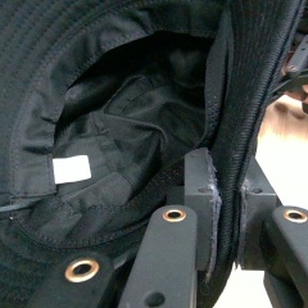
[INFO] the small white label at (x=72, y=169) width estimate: 2.8 cm
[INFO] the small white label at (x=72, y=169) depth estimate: 23.6 cm
